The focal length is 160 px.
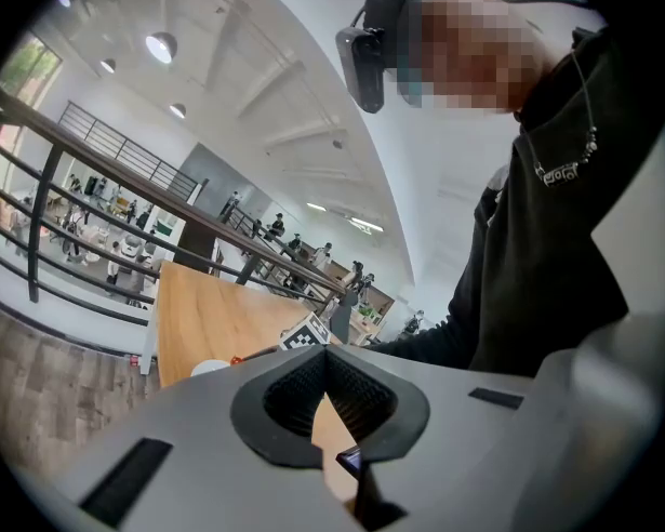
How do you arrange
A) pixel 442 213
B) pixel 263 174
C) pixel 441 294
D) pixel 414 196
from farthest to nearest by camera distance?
pixel 263 174, pixel 441 294, pixel 442 213, pixel 414 196

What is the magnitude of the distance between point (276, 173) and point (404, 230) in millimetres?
5107

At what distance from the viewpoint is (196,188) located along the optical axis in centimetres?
330.6

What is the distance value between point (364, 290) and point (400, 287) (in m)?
0.978

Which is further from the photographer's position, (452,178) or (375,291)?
(375,291)

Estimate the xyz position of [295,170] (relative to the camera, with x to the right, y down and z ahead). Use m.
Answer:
(-1.165, -3.091, 4.746)

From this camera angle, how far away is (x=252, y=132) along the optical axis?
12.397ft

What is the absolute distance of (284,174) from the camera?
5314 mm

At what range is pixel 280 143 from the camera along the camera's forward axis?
371.8 cm

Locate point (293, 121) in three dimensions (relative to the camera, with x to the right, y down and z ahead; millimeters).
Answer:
(-823, -3164, 2825)

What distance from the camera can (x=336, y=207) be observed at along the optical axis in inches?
202.76

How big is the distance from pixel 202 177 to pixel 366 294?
5984 mm

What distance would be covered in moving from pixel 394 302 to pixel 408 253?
2.128 m

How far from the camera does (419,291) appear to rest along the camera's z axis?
12.935 feet

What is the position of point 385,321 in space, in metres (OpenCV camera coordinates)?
(1.401, 1.469, 4.098)

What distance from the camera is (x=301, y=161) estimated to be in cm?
414.3

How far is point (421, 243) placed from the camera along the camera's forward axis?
2.696 metres

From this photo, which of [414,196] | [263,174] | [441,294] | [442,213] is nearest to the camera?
[414,196]

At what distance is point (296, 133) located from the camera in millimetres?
3038

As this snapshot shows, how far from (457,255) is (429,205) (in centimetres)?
189.1

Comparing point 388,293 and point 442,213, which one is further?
point 388,293

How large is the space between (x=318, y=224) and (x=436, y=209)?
408.2 centimetres

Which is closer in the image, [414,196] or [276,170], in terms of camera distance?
[414,196]
